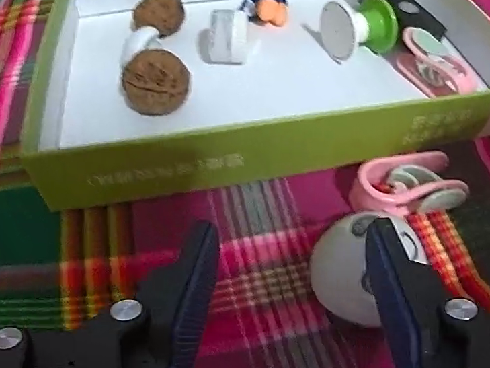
(1) Toward which side of the frame must the green box at x=76, y=105 be moved to get to the pink clip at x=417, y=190? Say left or right.
Solution: right
(2) is the pink clip less than 2in across
Answer yes or no.
Solution: yes
(3) Which way does the pink clip have to go in the picture to reach the green box at x=76, y=105? Up or down?
Solution: up
